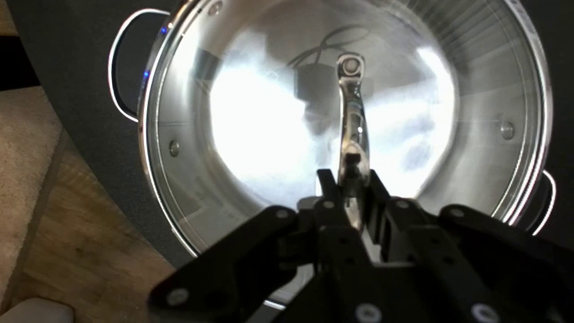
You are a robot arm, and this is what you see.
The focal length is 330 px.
Prompt: Of the curved metal handle @ (351, 107) and the spot at pixel (528, 211), which sits deeper in the scene? Tell me briefly.
Response: The spot at pixel (528, 211) is the more distant one.

Prompt: Of the spot at pixel (519, 20) and the spot at pixel (4, 298), which sits deeper in the scene? Tell me briefly.
Response: The spot at pixel (4, 298) is the more distant one.

Prompt: Of the spot at pixel (505, 40) and the spot at pixel (345, 189), which sits deeper in the scene? Tell me briefly.
Response: The spot at pixel (505, 40) is the more distant one.

